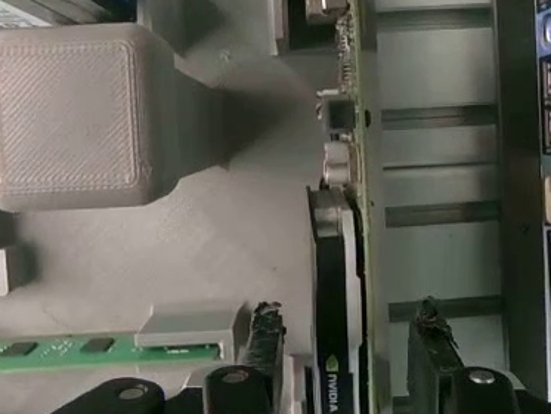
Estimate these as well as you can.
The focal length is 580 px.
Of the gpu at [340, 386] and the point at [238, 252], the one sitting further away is the point at [238, 252].
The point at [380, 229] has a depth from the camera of 9.3 inches.
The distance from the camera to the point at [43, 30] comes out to 3.5 inches.
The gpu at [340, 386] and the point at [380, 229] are 3.5 inches apart.
